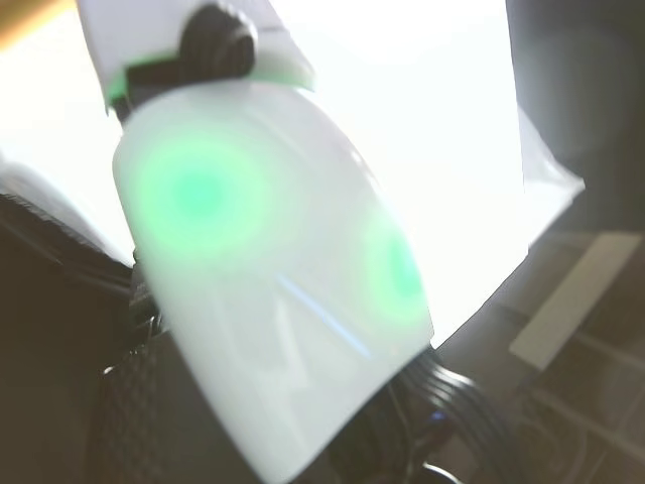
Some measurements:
The z-distance from the camera to the surface at [583, 313] is 1.61 m.
The z-distance from the camera to the surface at [478, 340] is 1.71 m.
The z-distance from the camera to the surface at [611, 147] is 0.54 m.
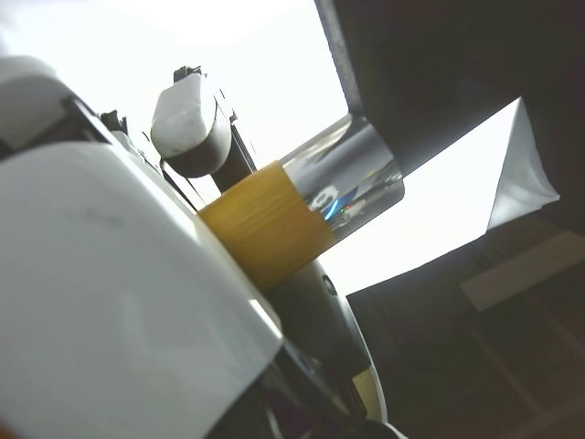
The z-distance from the camera to the surface at [363, 259] is 0.63 m.
The z-distance from the camera to the surface at [531, 368] is 1.52 m.
The z-distance from the camera to the surface at [513, 147] is 0.49 m.
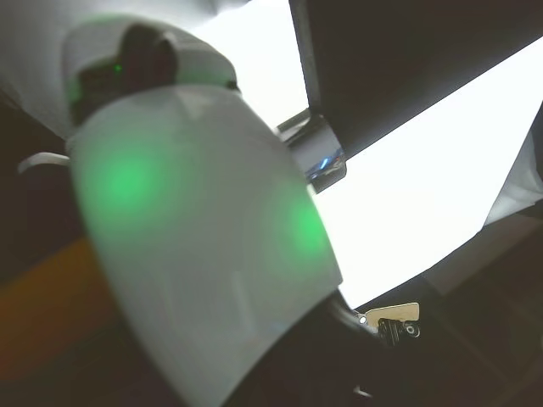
The z-distance from the camera to the surface at [456, 336] is 1.65 m.
The z-distance from the camera to the surface at [489, 87] is 0.35 m.
The z-distance from the camera to the surface at [501, 300] is 1.63 m.
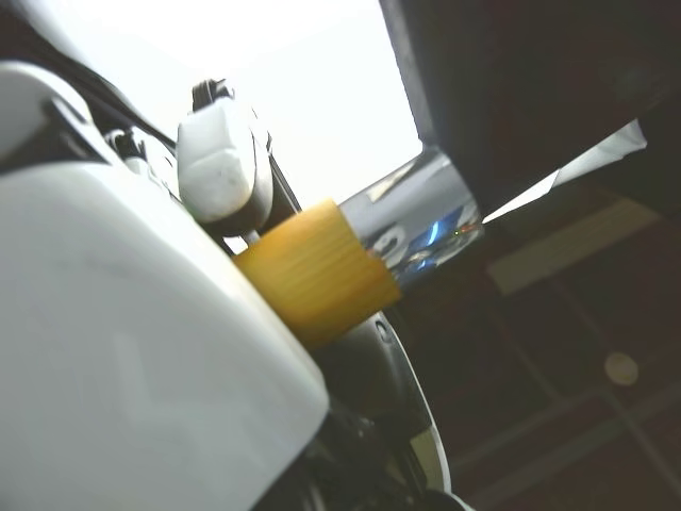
The z-distance from the camera to the surface at [546, 242] is 1.70 m.
The z-distance from the camera to the surface at [625, 356] is 1.61 m.
The z-distance from the camera to the surface at [621, 170] is 0.61 m.
